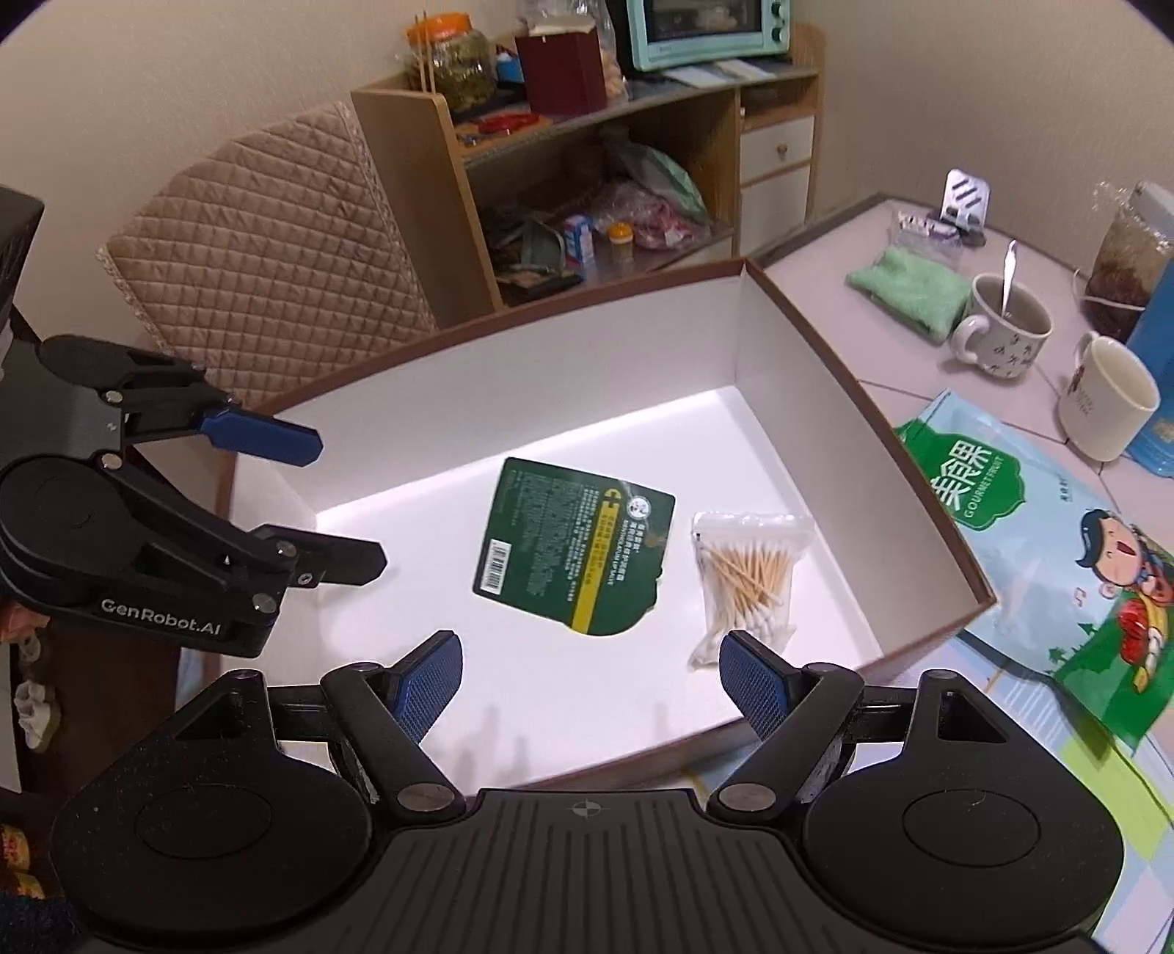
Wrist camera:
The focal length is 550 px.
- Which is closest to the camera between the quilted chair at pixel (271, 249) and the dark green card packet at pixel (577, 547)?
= dark green card packet
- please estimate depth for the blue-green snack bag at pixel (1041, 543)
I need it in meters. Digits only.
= 0.250
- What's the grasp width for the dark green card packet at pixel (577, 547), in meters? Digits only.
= 0.113
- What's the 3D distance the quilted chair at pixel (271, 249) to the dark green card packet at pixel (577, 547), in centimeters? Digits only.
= 71.0
